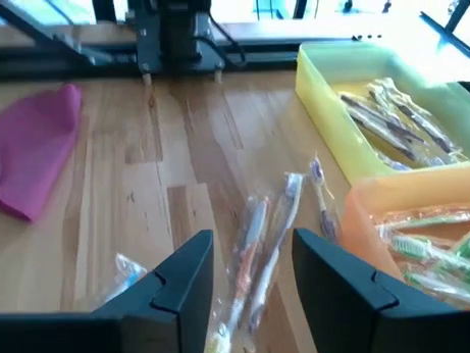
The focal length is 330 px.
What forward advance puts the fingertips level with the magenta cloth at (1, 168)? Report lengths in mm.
240 mm

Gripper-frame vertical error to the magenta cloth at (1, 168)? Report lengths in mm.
54 mm down

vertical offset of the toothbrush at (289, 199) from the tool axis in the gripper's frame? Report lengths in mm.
88 mm down

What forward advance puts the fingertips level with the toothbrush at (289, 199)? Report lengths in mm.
238 mm

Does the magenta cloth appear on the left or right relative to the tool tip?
left

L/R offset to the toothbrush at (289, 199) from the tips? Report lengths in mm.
57 mm to the right

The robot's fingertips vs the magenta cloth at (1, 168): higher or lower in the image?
lower

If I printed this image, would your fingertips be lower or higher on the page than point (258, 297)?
higher

